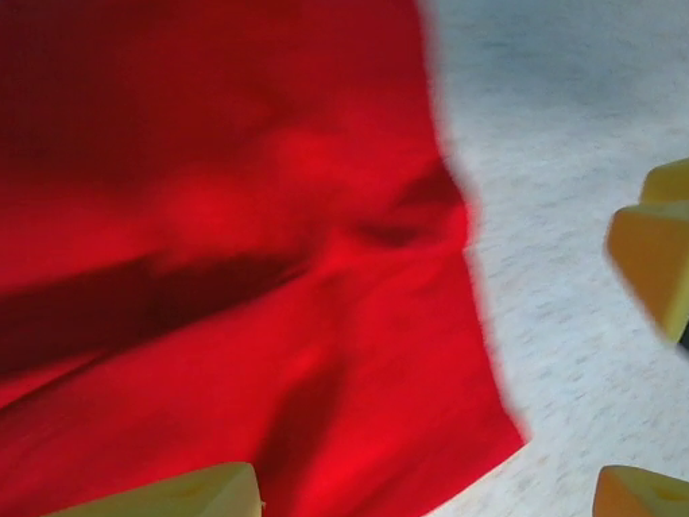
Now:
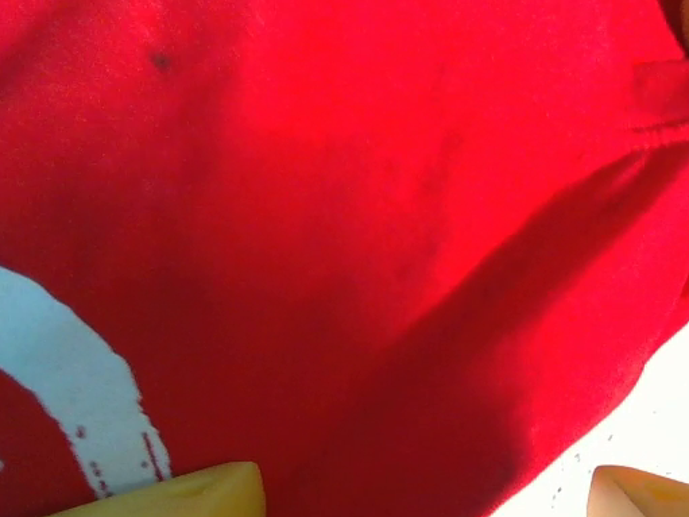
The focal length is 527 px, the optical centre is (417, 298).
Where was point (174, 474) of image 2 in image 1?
on the gripper
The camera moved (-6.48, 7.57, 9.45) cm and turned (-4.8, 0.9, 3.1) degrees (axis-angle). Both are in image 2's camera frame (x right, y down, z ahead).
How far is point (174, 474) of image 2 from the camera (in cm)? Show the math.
In image 1: it moves with the camera, so can't triangulate
Depth ≈ 8.8 cm
